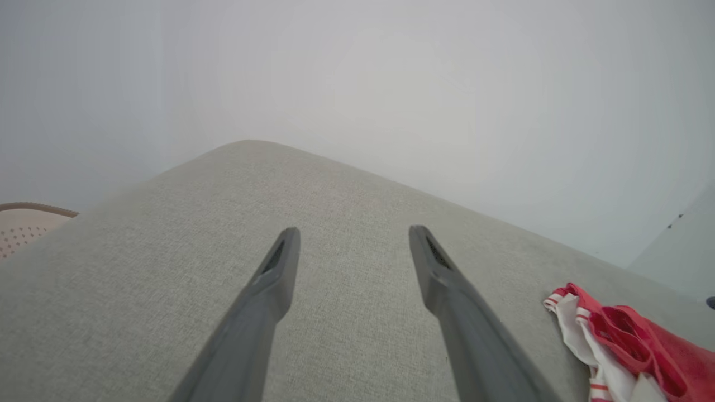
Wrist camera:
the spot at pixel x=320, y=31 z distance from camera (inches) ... 23.3
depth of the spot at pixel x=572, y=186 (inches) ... 26.0
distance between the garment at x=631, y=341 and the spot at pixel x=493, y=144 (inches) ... 19.0
